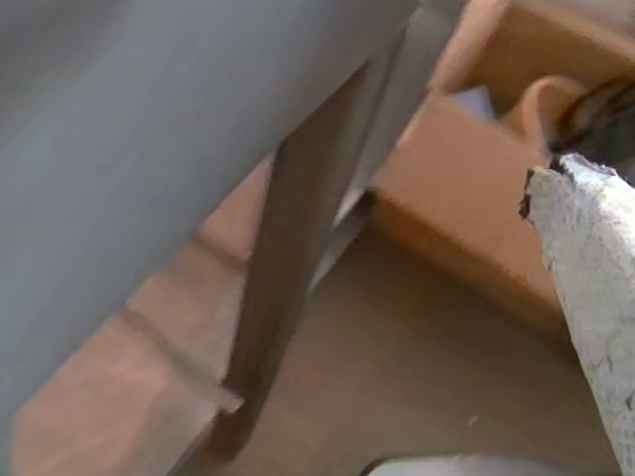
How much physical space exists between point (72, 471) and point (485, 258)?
479 millimetres

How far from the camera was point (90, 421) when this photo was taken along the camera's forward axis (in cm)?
84.3

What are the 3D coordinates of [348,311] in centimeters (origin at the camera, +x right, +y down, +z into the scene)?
(3.3, 8.8, 104.1)

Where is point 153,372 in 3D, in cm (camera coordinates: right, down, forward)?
(-17.8, 14.6, 90.1)

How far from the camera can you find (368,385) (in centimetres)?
98.2

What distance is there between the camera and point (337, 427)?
930 mm

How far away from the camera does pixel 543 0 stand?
1.012 metres

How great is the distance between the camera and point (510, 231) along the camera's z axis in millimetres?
929

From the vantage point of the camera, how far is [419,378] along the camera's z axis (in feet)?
3.325

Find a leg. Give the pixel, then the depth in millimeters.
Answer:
(279, 274), 645 millimeters

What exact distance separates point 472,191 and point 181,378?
36.6 centimetres

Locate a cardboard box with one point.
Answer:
(476, 194)

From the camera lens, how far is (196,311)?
3.171 ft

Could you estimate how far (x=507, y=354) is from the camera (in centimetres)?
108.1
